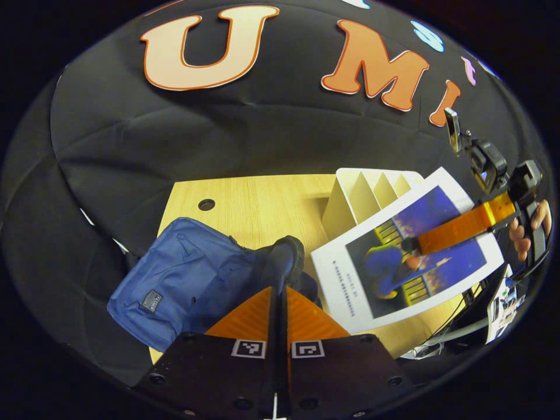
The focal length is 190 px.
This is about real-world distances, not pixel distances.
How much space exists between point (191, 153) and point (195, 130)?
0.103 metres

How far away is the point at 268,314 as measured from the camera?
0.095 m

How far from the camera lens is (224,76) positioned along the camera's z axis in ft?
1.051

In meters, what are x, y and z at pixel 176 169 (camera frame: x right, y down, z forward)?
(-0.367, -0.167, 0.578)

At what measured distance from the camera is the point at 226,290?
308 mm

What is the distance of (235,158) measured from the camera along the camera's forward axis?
0.592 meters

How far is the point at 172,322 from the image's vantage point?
230mm

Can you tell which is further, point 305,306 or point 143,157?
point 143,157

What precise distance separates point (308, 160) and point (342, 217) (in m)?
0.304

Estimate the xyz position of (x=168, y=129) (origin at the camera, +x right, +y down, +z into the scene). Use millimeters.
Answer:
(-320, -269, 422)

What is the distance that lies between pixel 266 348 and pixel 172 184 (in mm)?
739

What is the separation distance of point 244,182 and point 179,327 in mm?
570

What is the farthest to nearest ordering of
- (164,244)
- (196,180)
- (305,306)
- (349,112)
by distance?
(196,180)
(349,112)
(164,244)
(305,306)

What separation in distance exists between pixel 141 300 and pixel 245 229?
0.360 metres

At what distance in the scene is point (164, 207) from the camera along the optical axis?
2.233 ft

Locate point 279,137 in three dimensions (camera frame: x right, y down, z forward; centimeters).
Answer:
(0.0, -25.3, 53.4)

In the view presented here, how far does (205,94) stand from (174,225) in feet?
1.227

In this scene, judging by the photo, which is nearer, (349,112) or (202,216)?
(349,112)

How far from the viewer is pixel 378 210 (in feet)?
1.385

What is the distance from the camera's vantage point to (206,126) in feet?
1.498

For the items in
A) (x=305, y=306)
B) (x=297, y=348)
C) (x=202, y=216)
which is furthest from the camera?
(x=202, y=216)

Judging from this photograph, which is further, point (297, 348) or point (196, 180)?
point (196, 180)

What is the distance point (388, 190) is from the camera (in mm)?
476
